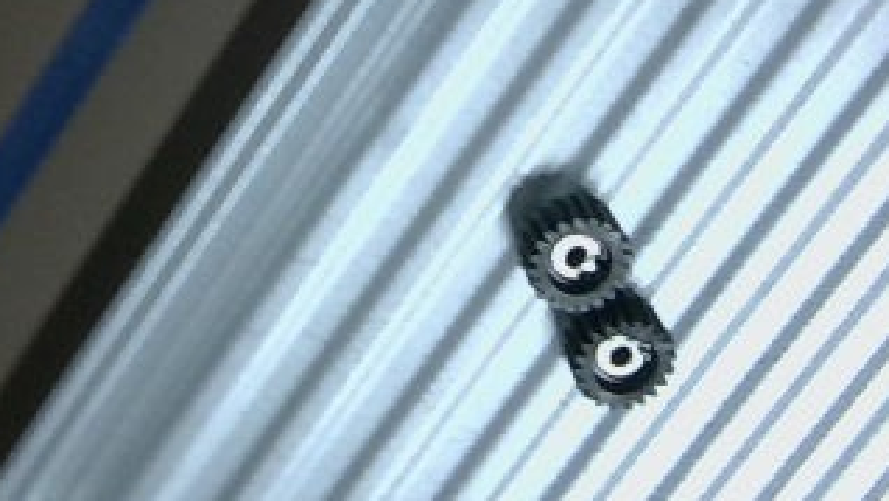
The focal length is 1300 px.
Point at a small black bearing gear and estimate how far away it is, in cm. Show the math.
Location: (616, 348)
Opposite edges: (570, 369), (666, 331)
Size in pixels = √((666 - 570)² + (369 - 331)²) = 103 px
True size ≈ 2.1 cm
Distance = focal length · true size / size in pixels = 1300 · 2.1 / 103 = 26.5 cm
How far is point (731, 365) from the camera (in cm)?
27.7
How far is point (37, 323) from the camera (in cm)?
27.0
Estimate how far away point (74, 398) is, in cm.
27.1
